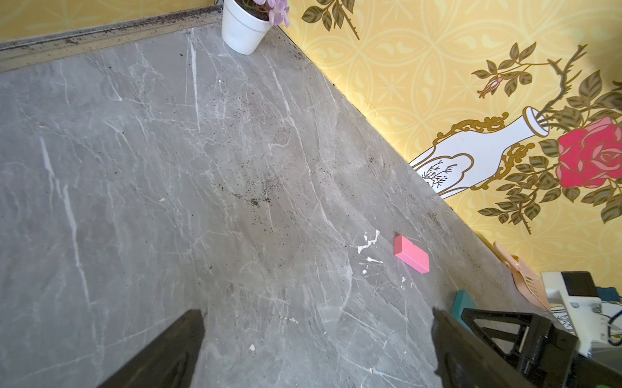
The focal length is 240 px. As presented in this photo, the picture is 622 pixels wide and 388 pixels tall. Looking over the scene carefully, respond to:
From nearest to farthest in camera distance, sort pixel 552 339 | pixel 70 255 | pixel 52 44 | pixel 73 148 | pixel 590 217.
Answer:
pixel 70 255 → pixel 73 148 → pixel 552 339 → pixel 52 44 → pixel 590 217

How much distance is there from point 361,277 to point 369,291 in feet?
0.057

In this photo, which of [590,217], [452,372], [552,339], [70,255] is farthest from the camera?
[590,217]

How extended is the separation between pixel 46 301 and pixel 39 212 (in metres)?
0.055

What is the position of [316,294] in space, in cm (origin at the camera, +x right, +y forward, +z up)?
(0.6, 24.7, -9.8)

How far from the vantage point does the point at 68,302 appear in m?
0.149

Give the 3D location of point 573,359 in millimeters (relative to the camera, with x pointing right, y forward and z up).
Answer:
(229, 205, -136)

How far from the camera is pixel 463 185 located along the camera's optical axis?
0.523 metres

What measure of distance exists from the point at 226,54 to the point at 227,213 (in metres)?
0.228

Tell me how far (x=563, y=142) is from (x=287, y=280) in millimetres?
531

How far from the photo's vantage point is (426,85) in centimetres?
43.8

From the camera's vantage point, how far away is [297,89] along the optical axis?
1.274 feet

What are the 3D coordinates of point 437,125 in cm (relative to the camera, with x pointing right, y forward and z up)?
(25.7, 47.2, 13.0)

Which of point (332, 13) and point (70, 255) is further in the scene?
point (332, 13)

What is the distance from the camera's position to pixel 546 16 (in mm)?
336

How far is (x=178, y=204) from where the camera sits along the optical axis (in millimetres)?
209

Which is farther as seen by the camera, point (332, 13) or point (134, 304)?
point (332, 13)

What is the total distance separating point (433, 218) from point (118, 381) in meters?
0.491

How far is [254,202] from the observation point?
0.830ft

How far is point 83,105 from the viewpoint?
0.658 ft

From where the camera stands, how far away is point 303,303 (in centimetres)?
23.5

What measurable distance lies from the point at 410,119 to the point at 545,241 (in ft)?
1.340
